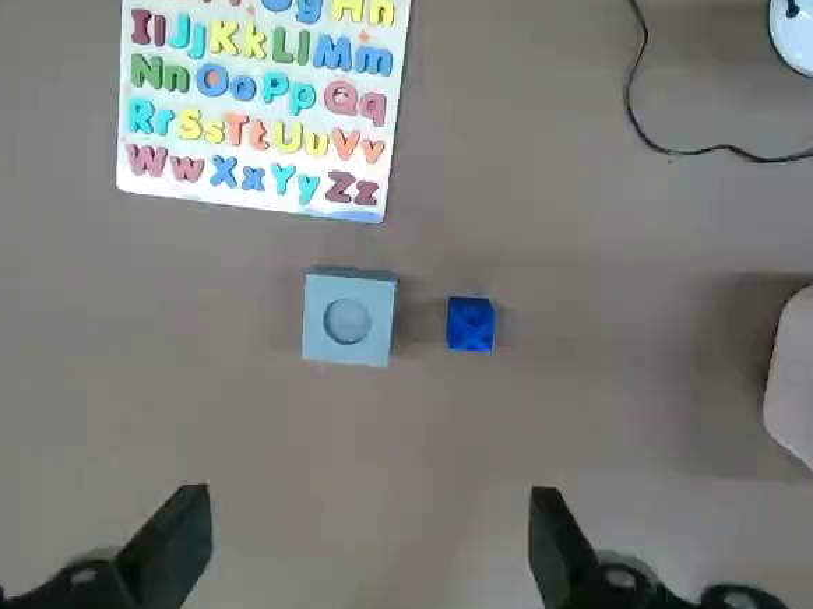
Lining up the fingers on the grey block means moving them 2.1 inches left and 0.1 inches up.
Counting only the direction the gripper points, the grey block is ahead of the jaw tips by 16.0 inches.
